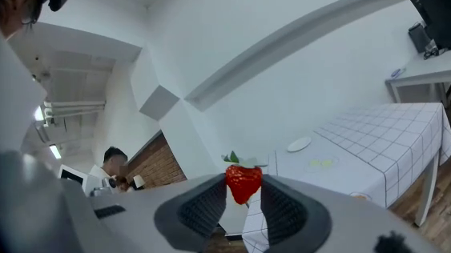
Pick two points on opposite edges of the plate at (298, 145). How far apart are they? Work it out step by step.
Physical span ≈ 16.7 cm
Edge pixels: (286, 151), (311, 138)
Span in pixels = √((311 - 286)² + (151 - 138)²) = 28 px
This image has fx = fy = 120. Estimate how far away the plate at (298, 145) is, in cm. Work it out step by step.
Depth = focal length · physical span / span in pixels = 120 · 16.7 / 28 = 71.6 cm
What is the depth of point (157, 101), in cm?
89.0
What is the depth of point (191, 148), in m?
0.945
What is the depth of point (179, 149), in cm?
99.4
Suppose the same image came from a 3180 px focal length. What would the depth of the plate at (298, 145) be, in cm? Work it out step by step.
Depth = focal length · physical span / span in pixels = 3180 · 16.7 / 28 = 1896.6 cm
